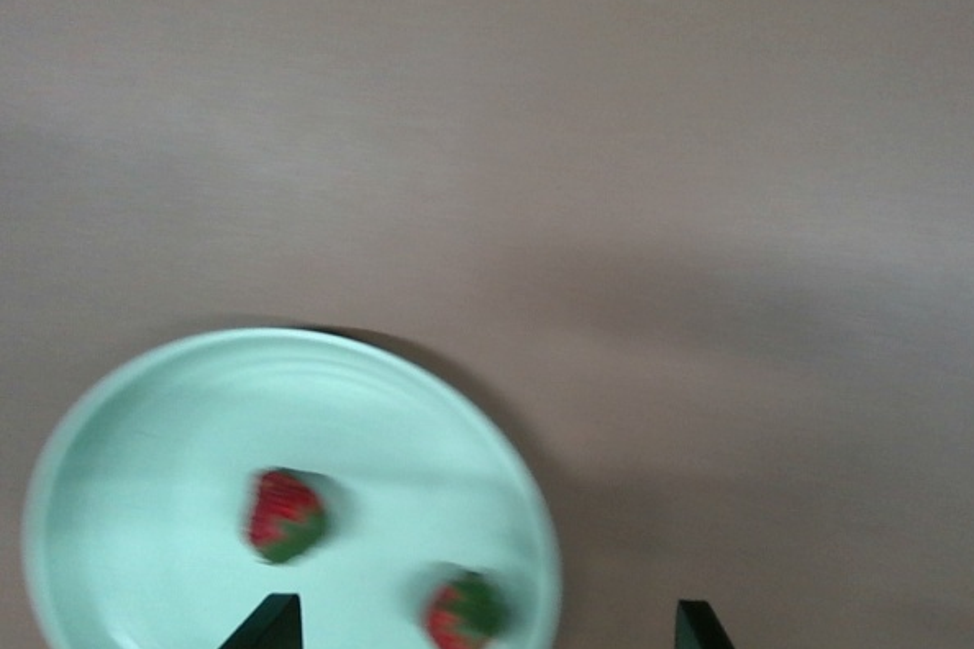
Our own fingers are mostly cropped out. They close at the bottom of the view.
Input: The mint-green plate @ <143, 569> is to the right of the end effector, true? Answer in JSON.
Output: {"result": false}
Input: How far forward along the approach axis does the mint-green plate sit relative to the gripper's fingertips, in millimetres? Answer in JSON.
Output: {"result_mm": 94}
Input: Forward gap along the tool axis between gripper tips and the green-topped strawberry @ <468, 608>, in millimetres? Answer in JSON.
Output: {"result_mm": 78}
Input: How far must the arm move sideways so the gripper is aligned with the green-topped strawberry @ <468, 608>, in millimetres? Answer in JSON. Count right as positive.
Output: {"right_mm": -14}
